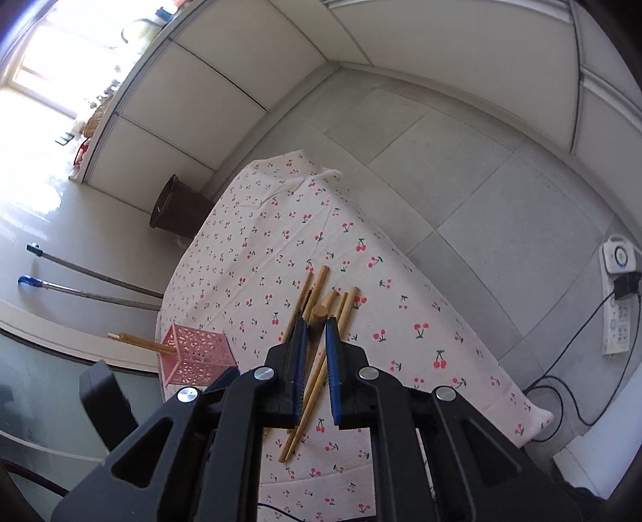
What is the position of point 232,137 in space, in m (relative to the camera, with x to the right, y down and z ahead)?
(-0.413, -0.627, 1.046)

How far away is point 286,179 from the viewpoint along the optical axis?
16.56 inches

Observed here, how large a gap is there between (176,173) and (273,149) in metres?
0.507

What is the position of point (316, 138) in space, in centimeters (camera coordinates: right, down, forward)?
(0.0, -48.8, 86.5)

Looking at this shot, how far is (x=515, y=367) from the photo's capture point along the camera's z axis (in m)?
0.311

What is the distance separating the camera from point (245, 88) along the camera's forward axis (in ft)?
2.898

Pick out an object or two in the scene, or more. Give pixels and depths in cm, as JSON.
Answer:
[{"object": "basket", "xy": [196, 353], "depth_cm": 30.9}]

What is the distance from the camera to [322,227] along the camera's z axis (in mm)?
330

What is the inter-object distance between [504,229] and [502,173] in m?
0.144

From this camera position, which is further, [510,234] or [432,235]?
[432,235]

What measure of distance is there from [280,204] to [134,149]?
100.7 centimetres

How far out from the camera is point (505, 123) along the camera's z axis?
0.421 metres

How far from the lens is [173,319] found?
0.539 m

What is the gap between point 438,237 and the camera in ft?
1.591

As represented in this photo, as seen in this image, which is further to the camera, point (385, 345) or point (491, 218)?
point (491, 218)

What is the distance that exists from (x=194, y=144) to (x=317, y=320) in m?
1.197

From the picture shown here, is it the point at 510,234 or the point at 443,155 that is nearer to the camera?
the point at 510,234

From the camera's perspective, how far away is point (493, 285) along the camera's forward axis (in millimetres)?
385
